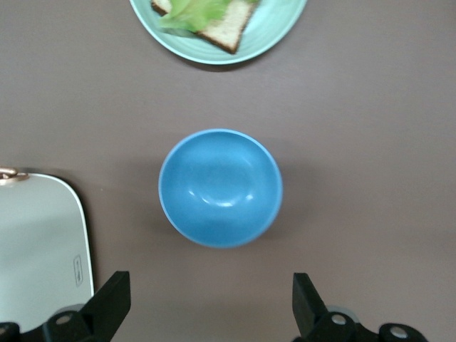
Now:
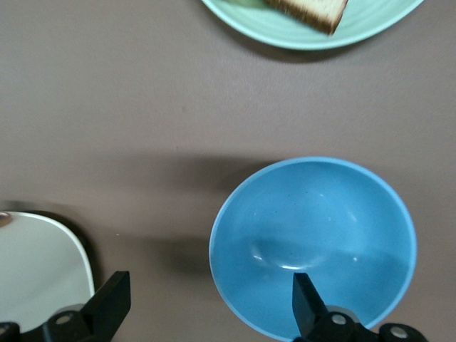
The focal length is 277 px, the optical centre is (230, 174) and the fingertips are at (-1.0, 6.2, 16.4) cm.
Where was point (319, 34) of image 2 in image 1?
[228, 54]
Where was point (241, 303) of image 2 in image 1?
[183, 224]
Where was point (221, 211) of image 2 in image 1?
[165, 162]
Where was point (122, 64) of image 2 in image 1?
[102, 71]
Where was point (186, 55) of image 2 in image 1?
[144, 66]
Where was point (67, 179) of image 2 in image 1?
[65, 151]
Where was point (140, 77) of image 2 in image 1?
[114, 80]
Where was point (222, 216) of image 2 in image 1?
[167, 166]
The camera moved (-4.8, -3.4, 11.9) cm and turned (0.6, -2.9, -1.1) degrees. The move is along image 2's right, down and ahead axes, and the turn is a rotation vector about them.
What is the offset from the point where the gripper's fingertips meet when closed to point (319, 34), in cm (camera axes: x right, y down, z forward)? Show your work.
Match in image 1: (228, 54)
Lens distortion: small
With the camera's turn undone = (228, 54) rotated by (-0.6, 2.9, 1.1) degrees = (244, 57)
Parallax in x = 244 - 319 = -75 px
Pixels from centre = 244 - 230 = 14 px
Depth = (focal length * move right - pixels from centre * move ahead) / parallax = (277 * (-4.8) - 14 * 11.9) / (-75) = (-1329.6 - 166.6) / (-75) = -1496.2 / (-75) = 19.9 cm
Right of the camera = (x - centre x) * depth / focal length = (319 - 230) * 19.9 / 277 = 6.4 cm
Down from the camera = (y - centre y) * depth / focal length = (34 - 174) * 19.9 / 277 = -10.1 cm
Offset = (right, down, depth) - fingertips = (6.4, -10.1, 19.9) - (-1.0, 6.2, 16.4) = (7.4, -16.3, 3.5) cm
Would the fingertips close on that exact spot? no
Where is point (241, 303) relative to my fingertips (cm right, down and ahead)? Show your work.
Match in image 1: (183, 224)
Lens distortion: small
With the camera's turn undone = (183, 224) rotated by (-0.6, 2.9, 1.1) degrees = (196, 226)
Parallax in y = 226 - 303 = -77 px
Pixels from centre = 226 - 174 = 52 px
Depth = (focal length * move down - pixels from centre * move ahead) / parallax = (277 * (-3.4) - 52 * 11.9) / (-77) = (-941.8 - 618.8) / (-77) = -1560.6 / (-77) = 20.3 cm
Right of the camera = (x - centre x) * depth / focal length = (241 - 230) * 20.3 / 277 = 0.8 cm
Down from the camera = (y - centre y) * depth / focal length = (303 - 174) * 20.3 / 277 = 9.5 cm
Offset = (right, down, depth) - fingertips = (0.8, 9.5, 20.3) - (-1.0, 6.2, 16.4) = (1.8, 3.3, 3.9) cm
Would the fingertips close on that exact spot? no
